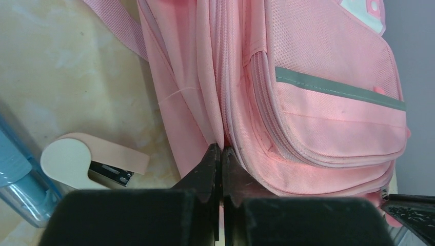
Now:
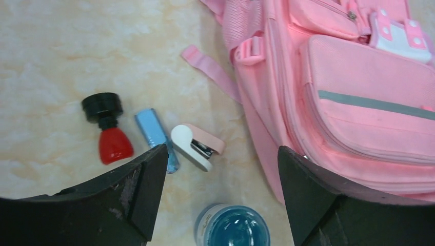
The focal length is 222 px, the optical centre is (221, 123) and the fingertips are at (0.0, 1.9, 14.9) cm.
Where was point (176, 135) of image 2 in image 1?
[55, 160]
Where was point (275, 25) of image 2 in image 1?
out of view
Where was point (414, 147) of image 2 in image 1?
[372, 146]
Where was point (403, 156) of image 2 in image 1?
[364, 160]
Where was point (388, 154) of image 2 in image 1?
[350, 162]
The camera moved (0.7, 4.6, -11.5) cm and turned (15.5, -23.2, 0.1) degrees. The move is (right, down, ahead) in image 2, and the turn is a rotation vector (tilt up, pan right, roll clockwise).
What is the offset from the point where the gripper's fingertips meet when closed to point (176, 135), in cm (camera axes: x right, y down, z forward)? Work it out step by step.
Match in image 1: (55, 160)
Lens distortion: small
Without the rotation = (55, 160) rotated by (-15.5, 23.2, -0.1) degrees = (161, 214)
Parallax in y = 214 - 135 = 79 px
Pixels from centre = 214 - 123 = 91 px
Depth = (focal length * move down - pixels from centre * move ahead) / parallax = (222 * 4.6 - 91 * (-11.5)) / 79 = (1021.2 - (-1046.5)) / 79 = 2067.7 / 79 = 26.2 cm
Right of the camera = (x - centre x) * depth / focal length = (176 - 221) * 26.2 / 222 = -5.3 cm
Down from the camera = (y - centre y) * depth / focal length = (135 - 123) * 26.2 / 222 = 1.4 cm
From the fingertips = (right, down, depth) - fingertips = (-5.3, 1.4, 26.2) - (0.0, 1.9, 14.9) = (-5.3, -0.5, 11.3) cm
Between the fingers? no
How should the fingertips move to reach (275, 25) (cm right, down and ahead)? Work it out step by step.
Match in image 1: out of view, so can't triangulate
Depth by eye ≈ 25.3 cm
Right of the camera = (x - centre x) * depth / focal length = (275 - 221) * 25.3 / 222 = 6.2 cm
Down from the camera = (y - centre y) * depth / focal length = (25 - 123) * 25.3 / 222 = -11.2 cm
From the fingertips = (right, down, depth) - fingertips = (6.2, -11.2, 25.3) - (0.0, 1.9, 14.9) = (6.2, -13.1, 10.4) cm
Between the fingers? no
